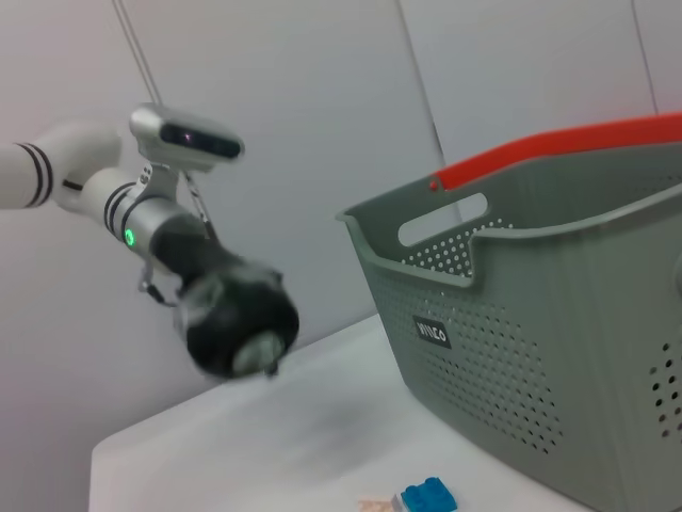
The camera sees the bin seen at column 554, row 332 at a depth of 0.37 meters.
The spot at column 209, row 332 appears at a camera distance of 0.44 meters.
The distance from the camera to the spot at column 640, row 240 is 0.34 meters.
